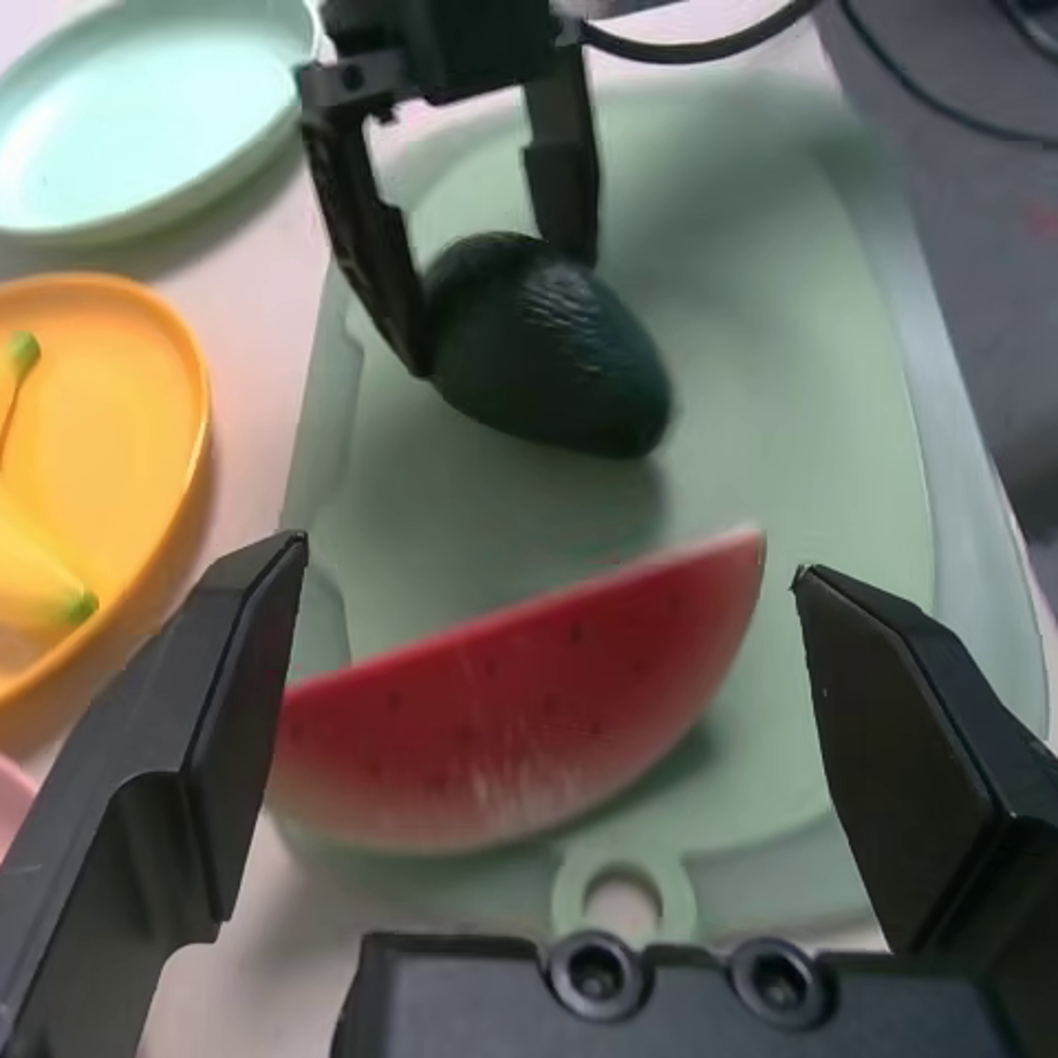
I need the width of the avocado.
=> Around 0.08 m.
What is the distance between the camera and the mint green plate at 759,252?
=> Around 0.31 m.
